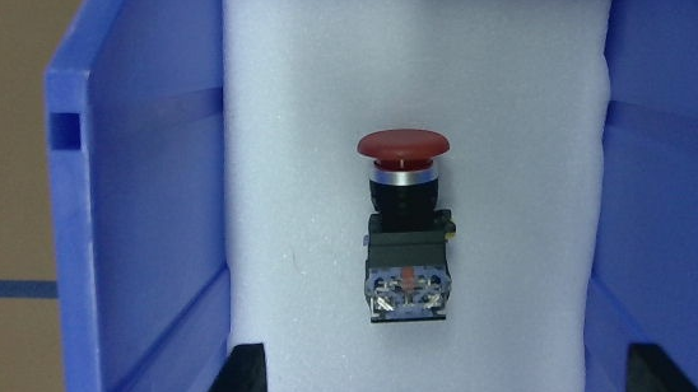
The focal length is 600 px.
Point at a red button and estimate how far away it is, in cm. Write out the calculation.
Position in the image: (398, 148)
Opposite edges: (358, 149), (447, 149)
Size in the image = 447 - 358 = 89 px
Actual size ≈ 3.7 cm
Distance from the camera = focal length × actual size / size in the image = 600 × 3.7 / 89 = 24.9 cm
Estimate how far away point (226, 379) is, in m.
0.124
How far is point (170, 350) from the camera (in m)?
0.218
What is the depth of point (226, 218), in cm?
27.6
